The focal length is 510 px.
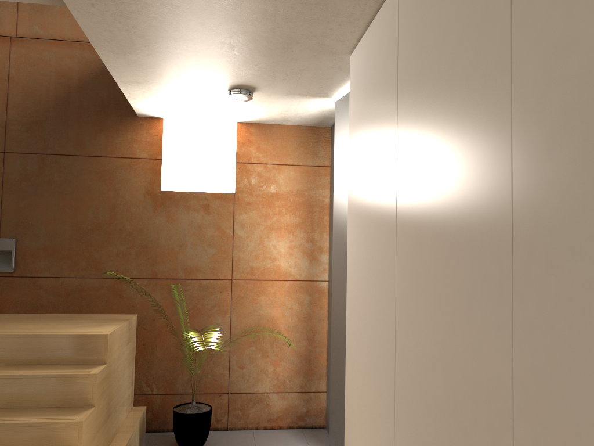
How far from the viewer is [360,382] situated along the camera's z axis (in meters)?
2.40

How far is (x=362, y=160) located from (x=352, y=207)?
0.28 meters

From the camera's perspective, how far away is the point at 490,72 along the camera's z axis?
50.3 inches

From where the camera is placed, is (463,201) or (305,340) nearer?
(463,201)

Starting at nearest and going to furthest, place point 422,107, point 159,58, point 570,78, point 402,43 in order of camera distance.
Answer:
point 570,78, point 422,107, point 402,43, point 159,58

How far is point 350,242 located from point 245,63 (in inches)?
47.6

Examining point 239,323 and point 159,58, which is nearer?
point 159,58

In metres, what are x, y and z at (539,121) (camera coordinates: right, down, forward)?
(0.50, -0.21, 1.07)

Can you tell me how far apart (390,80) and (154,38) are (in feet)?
4.28

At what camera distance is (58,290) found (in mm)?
4042

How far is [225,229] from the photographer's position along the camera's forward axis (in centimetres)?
424

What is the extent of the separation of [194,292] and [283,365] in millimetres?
947

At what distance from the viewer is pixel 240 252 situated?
4.25 metres

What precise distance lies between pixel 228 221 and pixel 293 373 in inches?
53.9

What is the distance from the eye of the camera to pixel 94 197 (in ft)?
13.5

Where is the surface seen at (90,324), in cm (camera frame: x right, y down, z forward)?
(-141, 69, 351)

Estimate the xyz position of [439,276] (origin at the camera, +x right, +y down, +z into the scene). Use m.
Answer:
(0.43, 0.16, 1.54)

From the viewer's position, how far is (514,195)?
3.79 feet

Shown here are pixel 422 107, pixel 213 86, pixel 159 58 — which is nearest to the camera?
pixel 422 107

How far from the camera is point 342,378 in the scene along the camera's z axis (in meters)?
3.28

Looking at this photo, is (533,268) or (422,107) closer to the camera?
(533,268)

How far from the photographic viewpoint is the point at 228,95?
3464 millimetres

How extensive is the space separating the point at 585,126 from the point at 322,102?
2.88 metres
